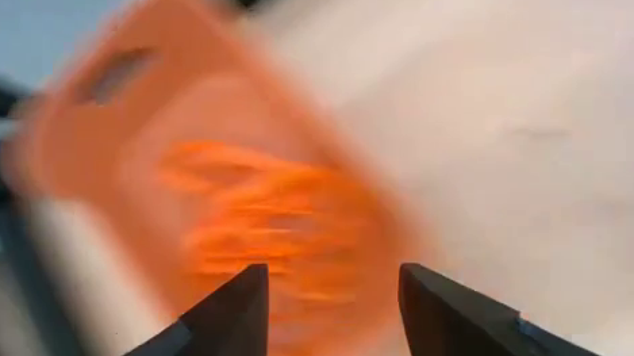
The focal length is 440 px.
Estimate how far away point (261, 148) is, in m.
0.209
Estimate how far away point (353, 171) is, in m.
0.197
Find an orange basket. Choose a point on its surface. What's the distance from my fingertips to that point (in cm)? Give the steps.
Where the fingertips would meet: pixel (335, 290), depth: about 11.0 cm
Orange basket: pixel (172, 136), depth: about 21.7 cm
Ahead = object depth - fingertip depth = 21.7 - 11.0 = 10.7 cm
Right of the fingertips: about -7.1 cm
Down from the fingertips: about -5.8 cm
Straight-line distance = sqrt(ahead^2 + right^2 + down^2) = sqrt(10.7^2 + (-7.1)^2 + (-5.8)^2) = 14.1 cm
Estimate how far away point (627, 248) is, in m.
0.172
